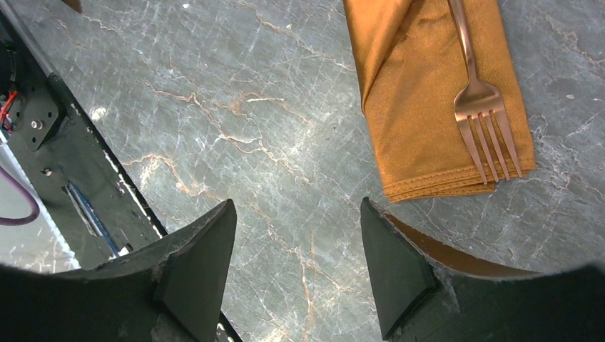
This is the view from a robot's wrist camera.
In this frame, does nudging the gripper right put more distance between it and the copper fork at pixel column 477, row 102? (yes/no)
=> No
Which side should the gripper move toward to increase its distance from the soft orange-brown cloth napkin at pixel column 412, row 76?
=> Left
